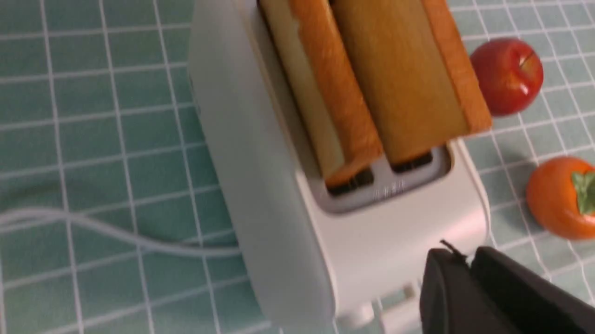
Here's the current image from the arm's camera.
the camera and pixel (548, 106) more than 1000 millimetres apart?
No.
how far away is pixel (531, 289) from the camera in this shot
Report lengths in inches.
About 3.7 inches.
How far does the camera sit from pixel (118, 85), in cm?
About 35.9 centimetres.
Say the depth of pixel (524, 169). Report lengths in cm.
About 47.7 centimetres.
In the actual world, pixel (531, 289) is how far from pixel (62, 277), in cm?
About 31.8 centimetres.
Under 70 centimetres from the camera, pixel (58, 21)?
Yes.
